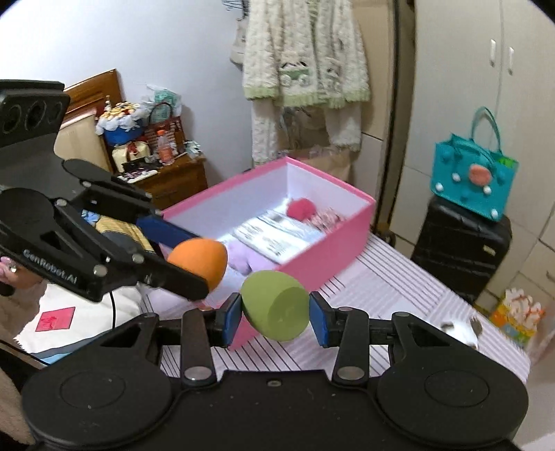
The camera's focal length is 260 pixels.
(1) Range to the red pompom at <301, 208>, in inches?
Solution: About 17.8 in.
(2) Range to the green sponge at <276, 305>, in inches?
Solution: About 5.3 in.
(3) Range to point <160, 178>, in inches?
Solution: About 43.3 in.
(4) Range to the pink box at <330, 239>, in inches?
Solution: About 12.9 in.
(5) Range to point <339, 264>, in inches?
Solution: About 15.4 in.
(6) Range to the orange sponge at <199, 260>, in inches?
Solution: About 6.4 in.
(7) What distance separates point <397, 215> from the camera, in inches?
Solution: About 46.1 in.
(8) Note to self: check how much farther point <126, 125> is from the camera than point <436, 227>. (Unit: inches)
Solution: About 7.3 in.
